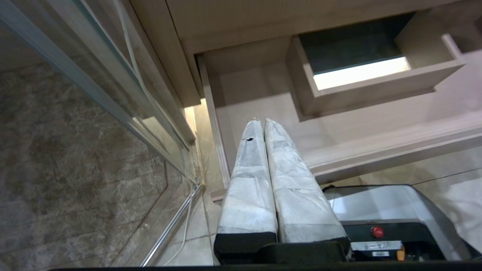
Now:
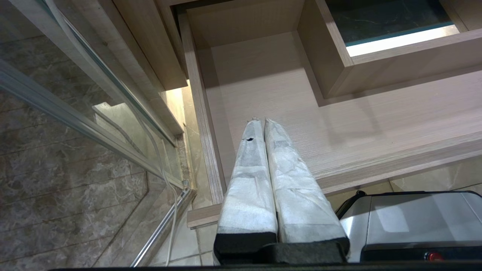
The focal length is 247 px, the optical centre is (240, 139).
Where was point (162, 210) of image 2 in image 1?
[179, 200]
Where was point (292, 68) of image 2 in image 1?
[280, 92]
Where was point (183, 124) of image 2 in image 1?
[195, 132]
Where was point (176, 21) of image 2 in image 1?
[197, 63]
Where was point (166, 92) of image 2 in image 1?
[185, 109]
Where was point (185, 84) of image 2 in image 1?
[199, 102]
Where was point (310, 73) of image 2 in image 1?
[294, 96]
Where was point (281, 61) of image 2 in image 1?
[272, 87]
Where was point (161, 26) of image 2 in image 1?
[186, 67]
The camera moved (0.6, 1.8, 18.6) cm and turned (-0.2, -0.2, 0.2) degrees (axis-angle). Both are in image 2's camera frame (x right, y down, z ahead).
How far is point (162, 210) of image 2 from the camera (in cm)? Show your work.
Same point in image 1: (179, 200)
Lens distortion: small
Without the rotation = (179, 200) rotated by (0.2, 0.2, -0.2) degrees = (180, 199)
Disparity in x = 180 - 162 = 18 px
Pixels from centre = 180 - 240 = -60 px
Depth = (focal length * move right - pixels from centre * move ahead) / disparity = (247 * 0.6 - (-60) * 18.6) / 18 = (148.2 - (-1116)) / 18 = 1264.2 / 18 = 70.2 cm
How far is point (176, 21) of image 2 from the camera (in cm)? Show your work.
Same point in image 1: (197, 63)
Lens distortion: small
Without the rotation = (197, 63) rotated by (0.2, 0.2, -0.2) degrees = (198, 62)
Disparity in y = 62 - 21 = 41 px
Pixels from centre = 62 - 139 = -77 px
Depth = (focal length * move down - pixels from centre * move ahead) / disparity = (247 * 1.8 - (-77) * 18.6) / 41 = (444.6 - (-1432.2)) / 41 = 1876.8 / 41 = 45.8 cm
